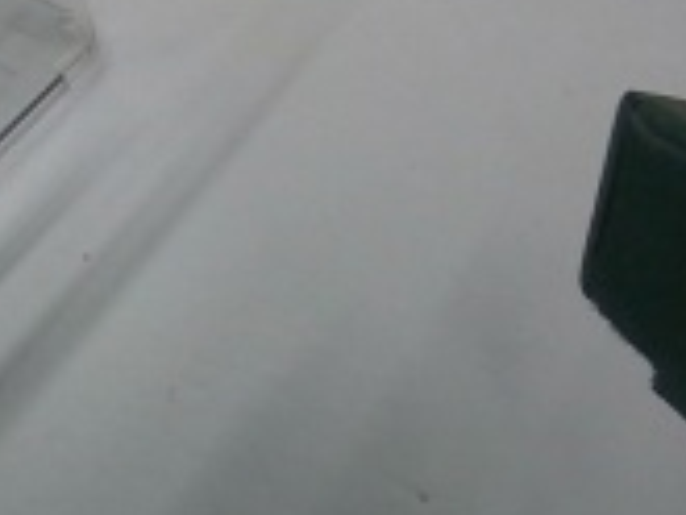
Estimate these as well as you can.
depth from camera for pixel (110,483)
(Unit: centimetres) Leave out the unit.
13.4

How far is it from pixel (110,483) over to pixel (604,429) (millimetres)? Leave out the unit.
69

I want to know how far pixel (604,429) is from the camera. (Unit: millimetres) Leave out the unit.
136

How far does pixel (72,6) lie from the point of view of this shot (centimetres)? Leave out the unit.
18.6

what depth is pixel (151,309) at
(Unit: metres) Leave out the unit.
0.150

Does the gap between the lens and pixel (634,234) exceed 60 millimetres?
Yes.

